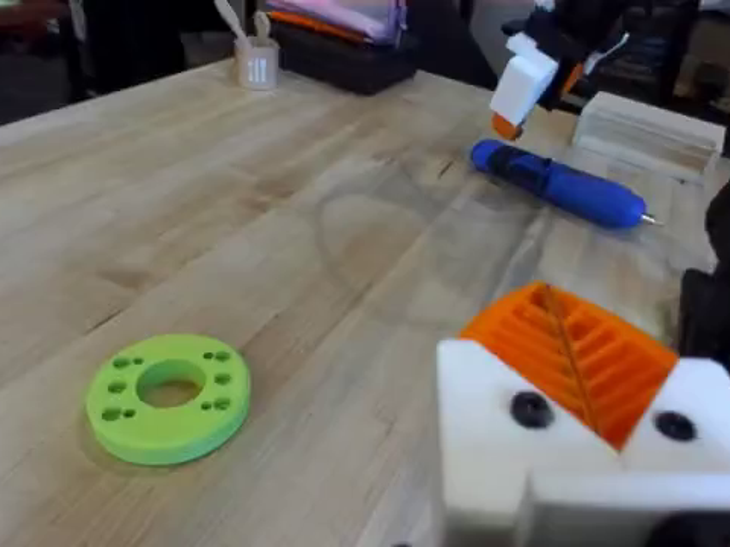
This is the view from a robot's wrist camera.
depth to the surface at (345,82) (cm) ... 80.4
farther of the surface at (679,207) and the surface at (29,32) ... surface at (29,32)
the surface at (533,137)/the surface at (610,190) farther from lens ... surface at (533,137)
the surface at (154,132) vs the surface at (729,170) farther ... surface at (729,170)
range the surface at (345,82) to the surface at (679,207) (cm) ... 47.7
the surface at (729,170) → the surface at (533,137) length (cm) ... 28.4
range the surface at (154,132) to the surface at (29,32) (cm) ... 305.0
